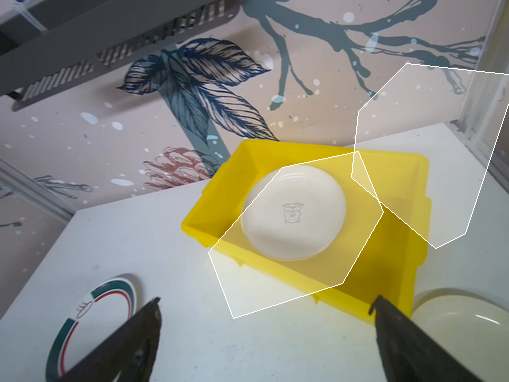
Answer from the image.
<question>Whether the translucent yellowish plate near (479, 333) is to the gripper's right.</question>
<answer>Yes</answer>
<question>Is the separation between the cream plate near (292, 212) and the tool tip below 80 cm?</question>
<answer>Yes</answer>
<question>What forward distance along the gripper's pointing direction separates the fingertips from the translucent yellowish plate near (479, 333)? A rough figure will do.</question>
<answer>9 cm</answer>
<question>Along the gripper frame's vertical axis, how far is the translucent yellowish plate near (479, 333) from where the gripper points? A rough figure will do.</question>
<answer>Down: 18 cm</answer>
